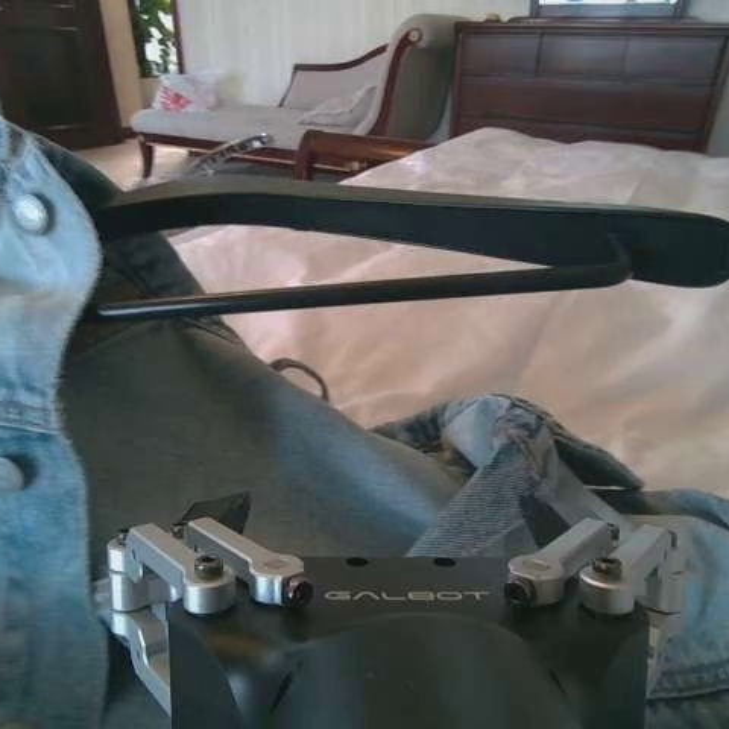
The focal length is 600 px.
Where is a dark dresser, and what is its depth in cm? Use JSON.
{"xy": [640, 82], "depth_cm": 249.1}
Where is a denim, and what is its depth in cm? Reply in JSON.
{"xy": [126, 424], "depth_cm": 28.8}
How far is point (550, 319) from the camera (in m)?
0.534
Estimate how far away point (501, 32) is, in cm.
265.3
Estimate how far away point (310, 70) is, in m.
3.576
